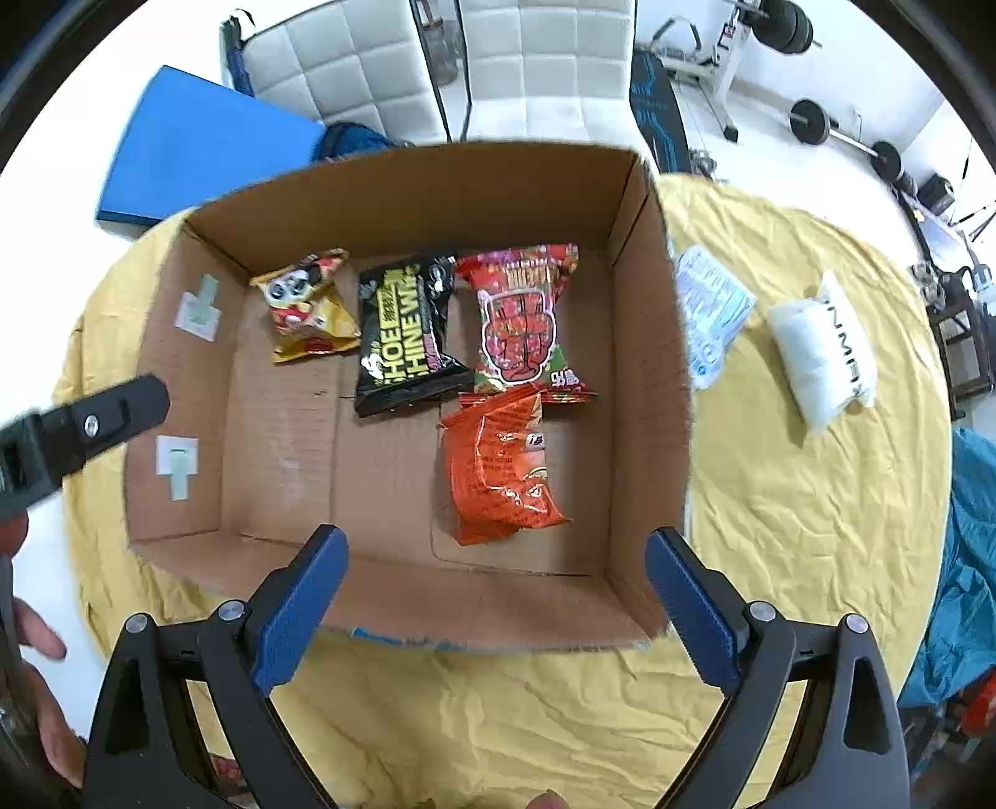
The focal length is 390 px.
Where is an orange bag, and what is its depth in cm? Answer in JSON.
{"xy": [502, 467], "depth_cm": 20.4}
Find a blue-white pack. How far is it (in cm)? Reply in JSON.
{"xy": [713, 312], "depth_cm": 23.0}
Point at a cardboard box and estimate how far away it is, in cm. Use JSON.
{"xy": [648, 299], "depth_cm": 18.5}
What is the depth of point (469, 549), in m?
0.25
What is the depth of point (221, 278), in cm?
25.3
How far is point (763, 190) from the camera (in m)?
1.04
